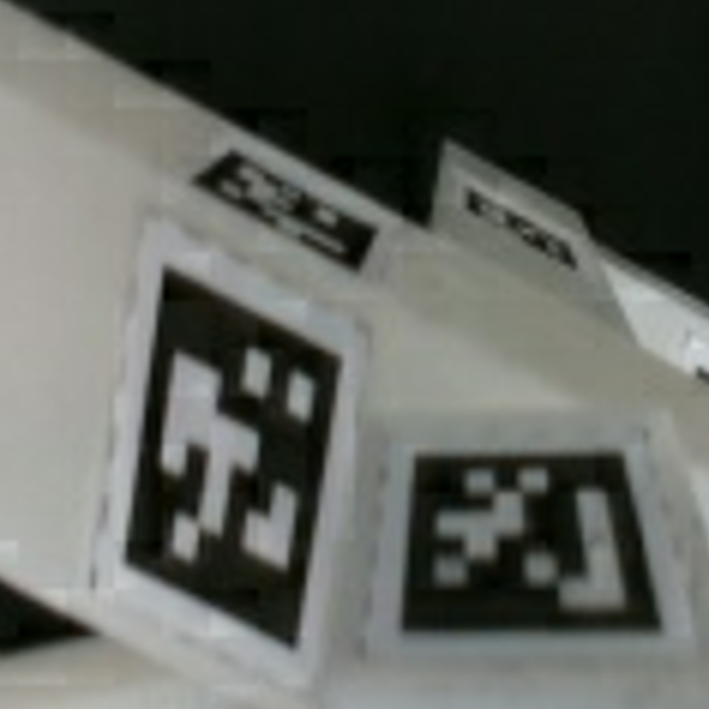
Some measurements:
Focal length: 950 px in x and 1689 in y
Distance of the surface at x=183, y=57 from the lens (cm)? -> 19.7 cm
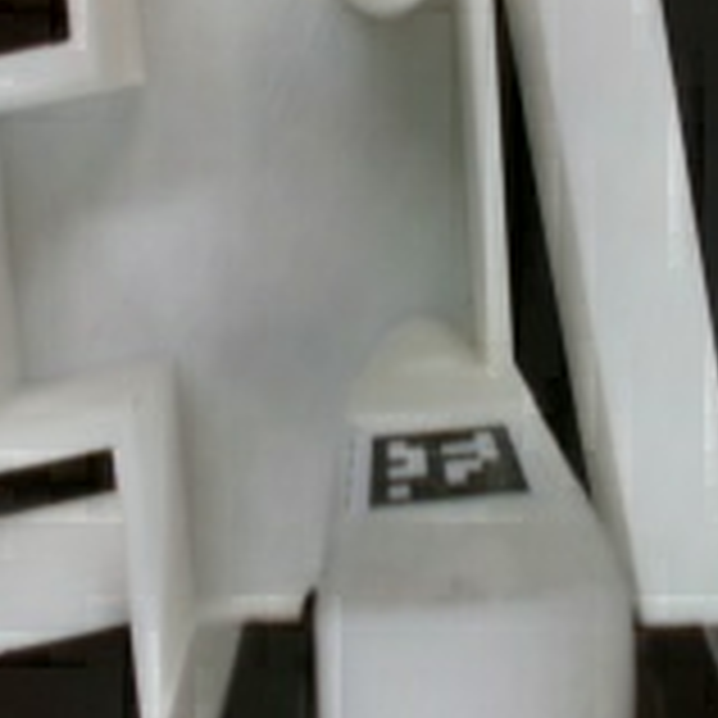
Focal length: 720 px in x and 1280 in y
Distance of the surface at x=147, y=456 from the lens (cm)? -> 13.6 cm
